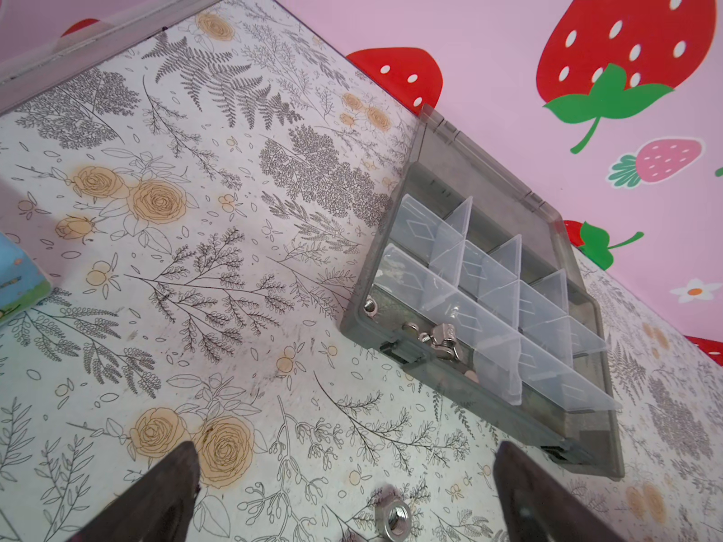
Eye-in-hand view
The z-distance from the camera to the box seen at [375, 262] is 25.5 centimetres.
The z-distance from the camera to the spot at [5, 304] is 15.1 centimetres.
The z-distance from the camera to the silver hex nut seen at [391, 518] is 22.0 centimetres.
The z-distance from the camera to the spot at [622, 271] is 59.9 centimetres.
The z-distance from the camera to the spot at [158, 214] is 23.5 centimetres.
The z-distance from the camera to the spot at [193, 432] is 18.7 centimetres.
